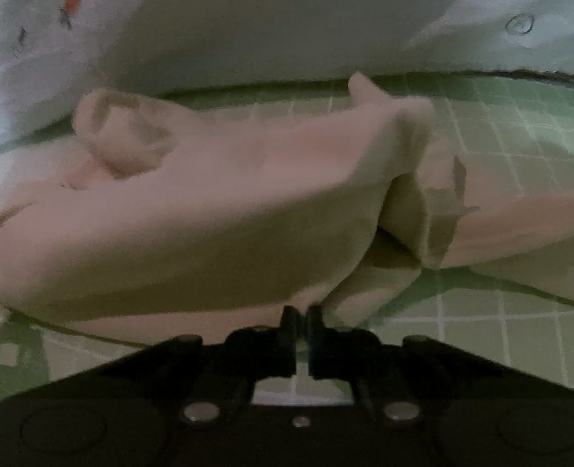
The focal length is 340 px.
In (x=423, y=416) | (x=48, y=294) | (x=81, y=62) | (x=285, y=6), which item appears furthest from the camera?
(x=81, y=62)

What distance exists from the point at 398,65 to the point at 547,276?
21.5cm

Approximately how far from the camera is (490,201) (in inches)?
7.70

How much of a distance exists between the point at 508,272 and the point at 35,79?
52.2cm

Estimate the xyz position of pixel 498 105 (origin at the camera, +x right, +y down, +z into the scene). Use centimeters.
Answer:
(20.2, -12.3, 26.6)

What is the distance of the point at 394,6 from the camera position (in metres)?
0.216

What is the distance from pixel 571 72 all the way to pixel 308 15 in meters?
0.248

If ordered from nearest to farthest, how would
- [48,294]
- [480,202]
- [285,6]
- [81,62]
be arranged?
1. [48,294]
2. [480,202]
3. [285,6]
4. [81,62]

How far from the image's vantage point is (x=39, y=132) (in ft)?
1.378

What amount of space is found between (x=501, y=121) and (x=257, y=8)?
23.6 centimetres

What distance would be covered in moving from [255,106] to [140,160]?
0.131 meters

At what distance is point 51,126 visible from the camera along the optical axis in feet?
1.374

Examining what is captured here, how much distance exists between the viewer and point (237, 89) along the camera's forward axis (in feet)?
1.139

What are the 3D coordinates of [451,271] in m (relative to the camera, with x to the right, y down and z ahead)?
(0.091, 0.021, 0.174)

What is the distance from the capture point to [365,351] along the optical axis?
0.270ft

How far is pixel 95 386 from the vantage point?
60 millimetres

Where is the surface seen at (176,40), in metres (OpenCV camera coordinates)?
(-0.107, -0.183, 0.277)

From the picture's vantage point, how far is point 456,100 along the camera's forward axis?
0.279 meters

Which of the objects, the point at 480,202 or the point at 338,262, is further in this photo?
the point at 480,202

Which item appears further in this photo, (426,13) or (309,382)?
(426,13)

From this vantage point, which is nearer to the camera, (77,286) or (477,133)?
(77,286)

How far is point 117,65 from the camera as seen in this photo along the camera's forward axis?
303 millimetres

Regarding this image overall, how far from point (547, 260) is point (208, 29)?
318 mm
